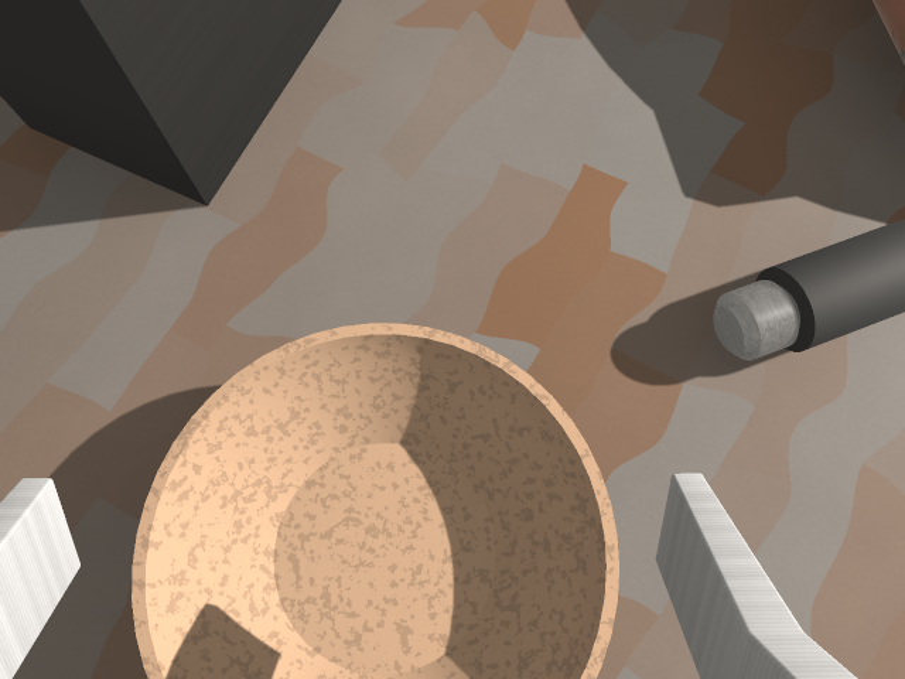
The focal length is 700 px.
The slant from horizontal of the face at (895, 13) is 71°.
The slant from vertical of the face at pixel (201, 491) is 44°.
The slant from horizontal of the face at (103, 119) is 90°.
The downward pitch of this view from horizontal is 72°.
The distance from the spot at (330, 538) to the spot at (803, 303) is 112 mm.
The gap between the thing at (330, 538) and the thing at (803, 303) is 45 mm.
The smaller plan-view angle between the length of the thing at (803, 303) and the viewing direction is 65°.
